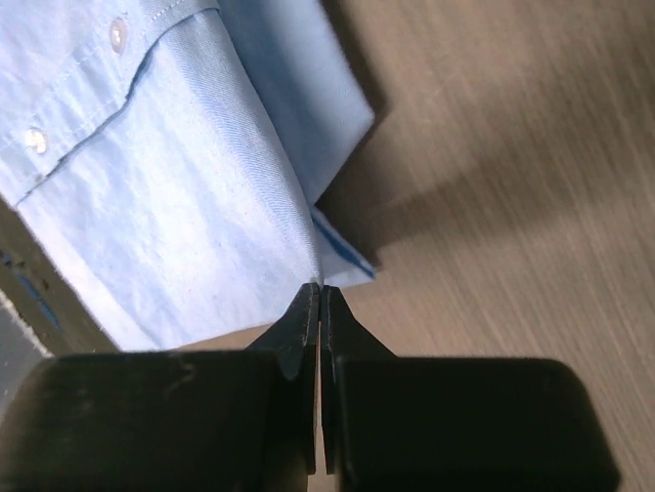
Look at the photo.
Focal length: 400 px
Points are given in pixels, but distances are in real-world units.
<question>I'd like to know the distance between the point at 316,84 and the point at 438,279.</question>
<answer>10.5 cm</answer>
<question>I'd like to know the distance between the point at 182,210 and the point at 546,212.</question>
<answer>15.5 cm</answer>
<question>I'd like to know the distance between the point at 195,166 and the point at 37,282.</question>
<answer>29.3 cm</answer>
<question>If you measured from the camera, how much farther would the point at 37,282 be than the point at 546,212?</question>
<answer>19.7 cm</answer>
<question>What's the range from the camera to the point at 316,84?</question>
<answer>16.3 cm</answer>
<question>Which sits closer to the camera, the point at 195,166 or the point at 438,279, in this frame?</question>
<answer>the point at 195,166</answer>
